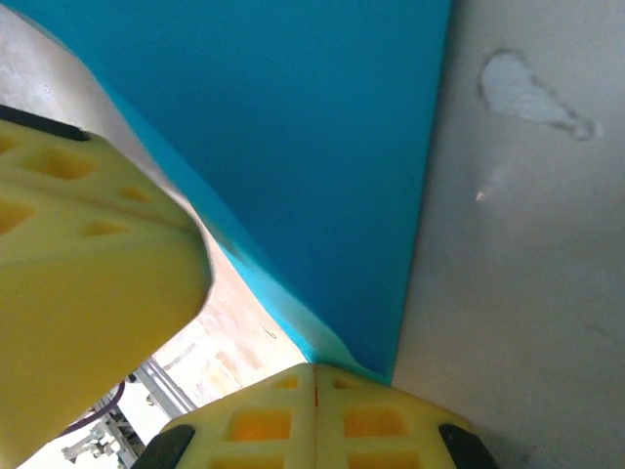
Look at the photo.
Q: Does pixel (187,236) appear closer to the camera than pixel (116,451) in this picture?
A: yes
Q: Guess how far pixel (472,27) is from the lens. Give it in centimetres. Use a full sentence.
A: Pixel (472,27) lies at roughly 3.8 centimeters from the camera.
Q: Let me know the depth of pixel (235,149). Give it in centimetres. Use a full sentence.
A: The depth of pixel (235,149) is 5.2 centimeters.
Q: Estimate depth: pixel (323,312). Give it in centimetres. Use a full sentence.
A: Relative to the camera, pixel (323,312) sits at a depth of 6.5 centimeters.
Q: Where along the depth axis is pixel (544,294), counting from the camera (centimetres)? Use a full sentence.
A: The distance from the camera to pixel (544,294) is 4.5 centimeters.
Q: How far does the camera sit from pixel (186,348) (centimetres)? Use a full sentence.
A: The scene depth at pixel (186,348) is 18.2 centimeters.
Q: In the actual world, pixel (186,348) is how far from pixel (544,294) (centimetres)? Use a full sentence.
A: Measured in 3D, the distance from pixel (186,348) to pixel (544,294) is 16.9 centimeters.
